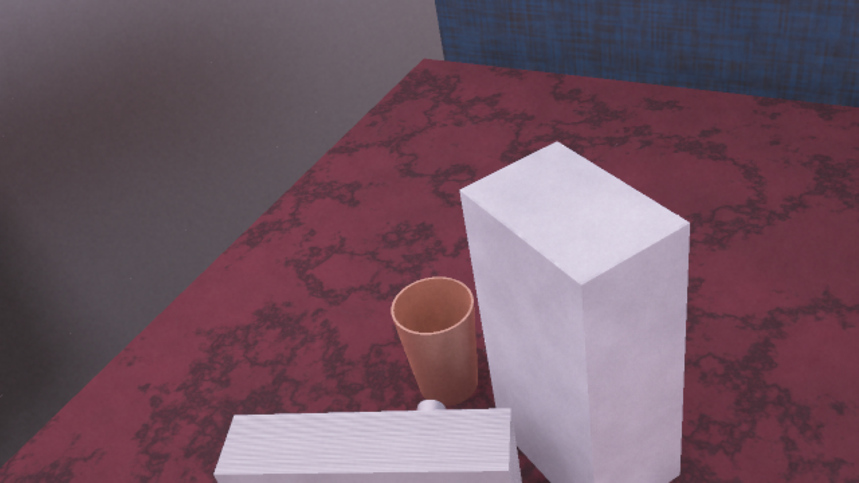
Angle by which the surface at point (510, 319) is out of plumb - 0°
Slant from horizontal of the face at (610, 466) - 90°
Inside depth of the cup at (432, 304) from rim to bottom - 6.2 cm
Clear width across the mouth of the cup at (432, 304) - 4.4 cm
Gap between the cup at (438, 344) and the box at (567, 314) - 2.4 cm
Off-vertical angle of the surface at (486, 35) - 0°
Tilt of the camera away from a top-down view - 52°
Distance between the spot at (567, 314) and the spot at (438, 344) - 13.4 cm
